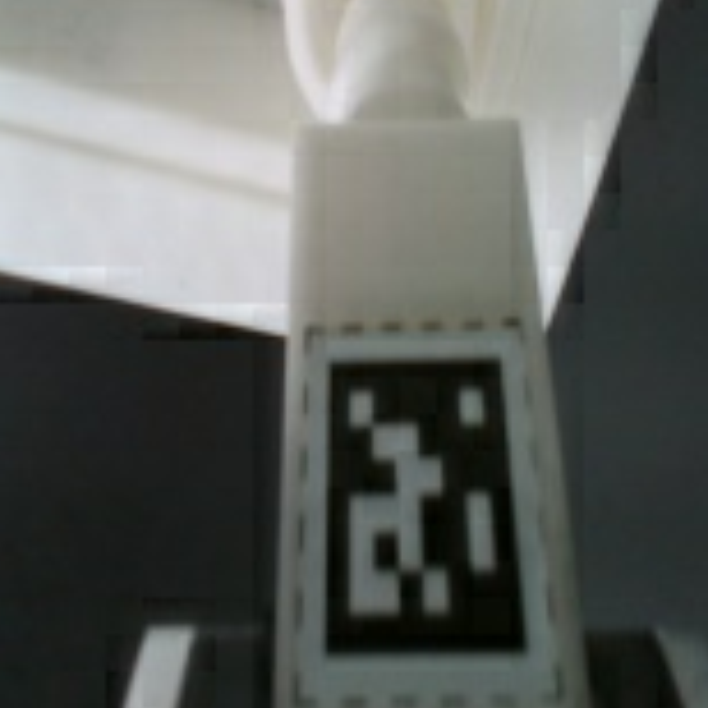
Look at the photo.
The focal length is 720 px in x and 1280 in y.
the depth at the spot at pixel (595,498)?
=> 22.5 cm.
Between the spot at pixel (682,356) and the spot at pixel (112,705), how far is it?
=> 20.9 cm.
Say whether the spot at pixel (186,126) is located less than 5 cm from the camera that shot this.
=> No.
